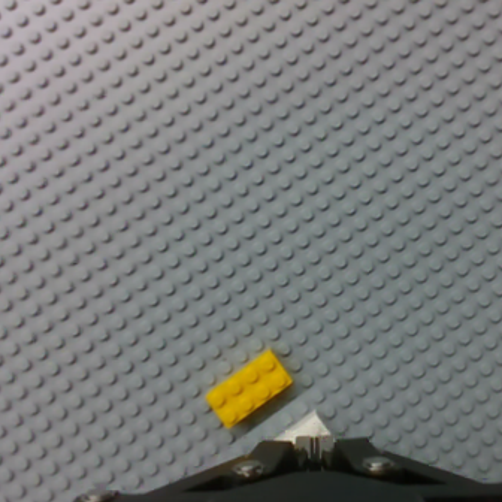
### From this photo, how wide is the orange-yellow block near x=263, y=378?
1.7 cm.

